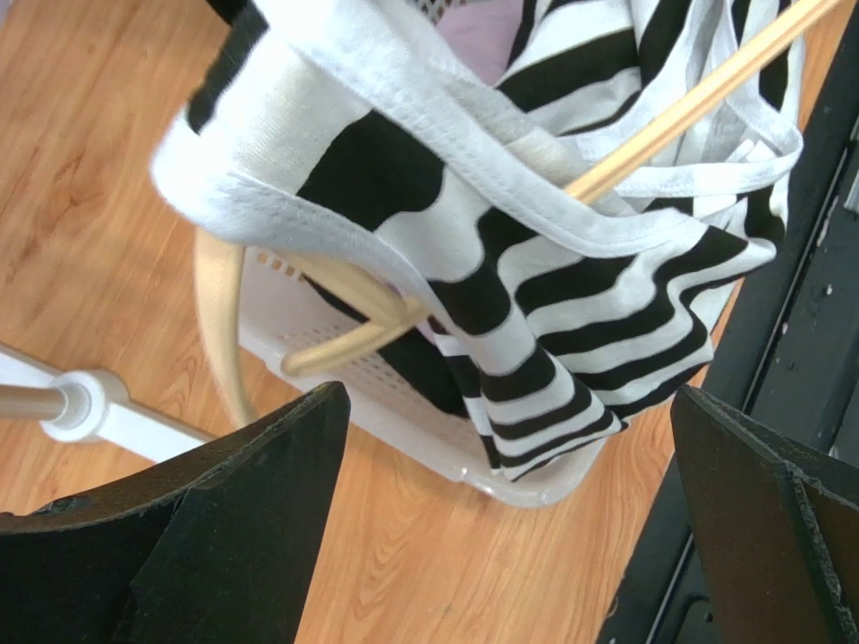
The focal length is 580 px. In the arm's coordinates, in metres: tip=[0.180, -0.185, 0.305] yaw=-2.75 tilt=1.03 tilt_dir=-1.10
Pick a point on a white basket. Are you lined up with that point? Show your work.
White basket: at (287, 320)
Where the gripper would land if lowered straight down: (562, 409)
Gap right in the picture ≈ -0.182 m
Gap up in the picture ≈ 0.058 m
Picture right, in the arm's axes = (cos(yaw), sin(yaw)) = (cos(-2.75), sin(-2.75)) = (-0.924, -0.382)
Picture up, in the arm's axes = (-sin(yaw), cos(yaw)) = (0.382, -0.924)
Move = gap right · picture right + gap up · picture up = -0.182 · (-0.924, -0.382) + 0.058 · (0.382, -0.924) = (0.190, 0.016) m
Goal = tip + move = (0.180, -0.185) + (0.190, 0.016) = (0.370, -0.169) m
Length of the move = √(0.190² + 0.016²) = 0.191 m
Lined up (within 0.02 m)? 0.191 ≥ 0.02, so no
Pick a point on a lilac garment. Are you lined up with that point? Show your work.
Lilac garment: at (479, 34)
Where the gripper would land if lowered straight down: (562, 409)
Gap right in the picture ≈ -0.036 m
Gap up in the picture ≈ 0.197 m
Picture right, in the arm's axes = (cos(yaw), sin(yaw)) = (cos(-2.75), sin(-2.75)) = (-0.924, -0.382)
Picture up, in the arm's axes = (-sin(yaw), cos(yaw)) = (0.382, -0.924)
Move = gap right · picture right + gap up · picture up = -0.036 · (-0.924, -0.382) + 0.197 · (0.382, -0.924) = (0.109, -0.168) m
Goal = tip + move = (0.180, -0.185) + (0.109, -0.168) = (0.289, -0.353) m
Length of the move = √(0.109² + (-0.168)²) = 0.200 m
Lined up (within 0.02 m)? 0.200 ≥ 0.02, so no
